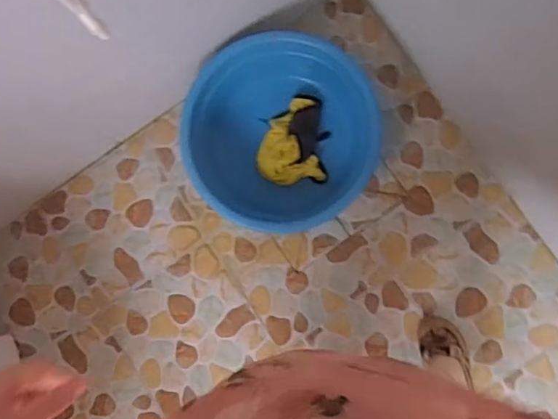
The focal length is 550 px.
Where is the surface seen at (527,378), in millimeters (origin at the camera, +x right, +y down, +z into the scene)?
(526, 358, 1166)

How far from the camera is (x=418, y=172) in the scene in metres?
1.241

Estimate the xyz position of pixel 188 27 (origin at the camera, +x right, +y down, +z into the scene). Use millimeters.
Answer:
(-207, -414, 1267)

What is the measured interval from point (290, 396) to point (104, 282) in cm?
74.0

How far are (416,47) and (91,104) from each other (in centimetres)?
73.3

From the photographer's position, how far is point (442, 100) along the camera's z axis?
1.239m

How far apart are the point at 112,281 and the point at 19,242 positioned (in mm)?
262

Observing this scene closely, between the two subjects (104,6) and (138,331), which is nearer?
(104,6)

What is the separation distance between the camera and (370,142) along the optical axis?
1.134 meters

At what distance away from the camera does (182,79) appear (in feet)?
4.318

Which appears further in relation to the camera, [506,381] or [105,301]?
[105,301]

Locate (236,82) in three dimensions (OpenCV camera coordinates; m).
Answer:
(-0.091, -0.276, 1.202)

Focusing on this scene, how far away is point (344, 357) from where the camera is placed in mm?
801

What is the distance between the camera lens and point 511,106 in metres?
1.071

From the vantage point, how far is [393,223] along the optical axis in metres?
1.236

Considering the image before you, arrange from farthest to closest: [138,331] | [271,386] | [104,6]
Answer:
[138,331]
[104,6]
[271,386]

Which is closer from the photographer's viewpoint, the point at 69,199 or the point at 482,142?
the point at 482,142

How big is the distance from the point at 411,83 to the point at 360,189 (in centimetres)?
29.7

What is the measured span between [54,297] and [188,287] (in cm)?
32.5

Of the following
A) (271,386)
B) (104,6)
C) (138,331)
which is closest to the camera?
(271,386)

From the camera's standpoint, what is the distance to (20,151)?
124.2cm

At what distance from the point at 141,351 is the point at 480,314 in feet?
2.508

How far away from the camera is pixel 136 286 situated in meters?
1.287
